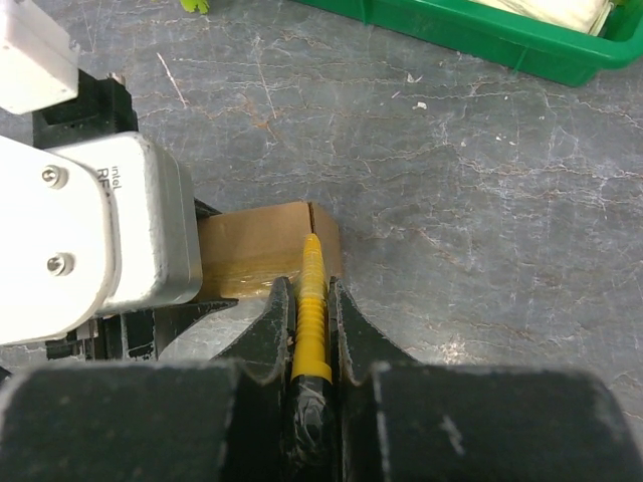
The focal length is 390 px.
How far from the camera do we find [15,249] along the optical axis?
0.280ft

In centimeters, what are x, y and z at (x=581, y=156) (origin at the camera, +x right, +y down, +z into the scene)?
(19.1, -6.2, 28.4)

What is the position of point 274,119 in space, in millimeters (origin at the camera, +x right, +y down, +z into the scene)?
(-39, -105, 339)

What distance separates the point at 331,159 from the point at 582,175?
187 millimetres

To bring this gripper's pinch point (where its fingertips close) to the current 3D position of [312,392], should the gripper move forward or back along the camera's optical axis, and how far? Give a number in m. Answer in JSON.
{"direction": "back", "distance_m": 0.067}

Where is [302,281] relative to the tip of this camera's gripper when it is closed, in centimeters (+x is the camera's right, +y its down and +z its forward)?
(-0.4, -0.4, -0.9)

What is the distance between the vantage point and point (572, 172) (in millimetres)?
284

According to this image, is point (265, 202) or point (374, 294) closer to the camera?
point (374, 294)

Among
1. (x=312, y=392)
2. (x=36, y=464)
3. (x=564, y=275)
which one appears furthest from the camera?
(x=564, y=275)

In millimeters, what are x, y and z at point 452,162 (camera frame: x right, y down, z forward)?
(103, -61, 303)

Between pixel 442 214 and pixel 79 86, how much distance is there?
0.258 m

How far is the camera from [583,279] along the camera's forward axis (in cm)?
27.3

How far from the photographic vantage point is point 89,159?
0.290 feet

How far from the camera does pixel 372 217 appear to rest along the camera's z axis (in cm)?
31.1

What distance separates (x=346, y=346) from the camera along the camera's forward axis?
0.086 m

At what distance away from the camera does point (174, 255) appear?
9.5 centimetres

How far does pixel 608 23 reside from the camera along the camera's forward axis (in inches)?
10.69

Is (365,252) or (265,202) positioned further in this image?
(265,202)

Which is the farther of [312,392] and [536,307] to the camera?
[536,307]

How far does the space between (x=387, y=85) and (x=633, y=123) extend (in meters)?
0.180

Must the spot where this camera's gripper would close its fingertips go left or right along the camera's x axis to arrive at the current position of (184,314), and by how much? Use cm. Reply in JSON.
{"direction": "left", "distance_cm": 6.5}

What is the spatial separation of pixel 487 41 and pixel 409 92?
0.065 m

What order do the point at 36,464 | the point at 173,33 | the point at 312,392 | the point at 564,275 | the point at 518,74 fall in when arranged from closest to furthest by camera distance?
the point at 36,464 → the point at 312,392 → the point at 564,275 → the point at 518,74 → the point at 173,33

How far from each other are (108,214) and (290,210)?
147 millimetres

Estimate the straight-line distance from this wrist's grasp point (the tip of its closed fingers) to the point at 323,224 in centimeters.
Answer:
10.4

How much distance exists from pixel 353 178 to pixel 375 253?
0.064m

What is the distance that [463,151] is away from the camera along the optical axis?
30.2 centimetres
